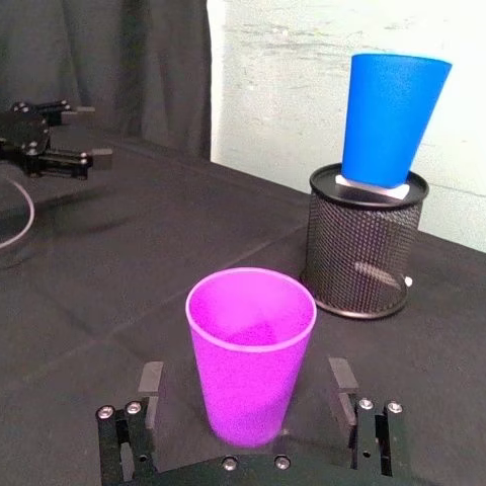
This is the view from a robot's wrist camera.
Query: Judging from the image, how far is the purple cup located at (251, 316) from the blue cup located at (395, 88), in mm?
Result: Close to 166 mm.
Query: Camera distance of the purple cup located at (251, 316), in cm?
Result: Roughly 23.0 cm from the viewpoint.
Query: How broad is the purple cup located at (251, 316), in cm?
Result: I'd put it at 5.2 cm.
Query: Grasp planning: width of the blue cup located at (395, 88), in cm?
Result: 5.1 cm
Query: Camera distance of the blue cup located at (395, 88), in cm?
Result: Somewhere near 24.6 cm.
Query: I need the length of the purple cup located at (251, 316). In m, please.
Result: Estimated 0.092 m.
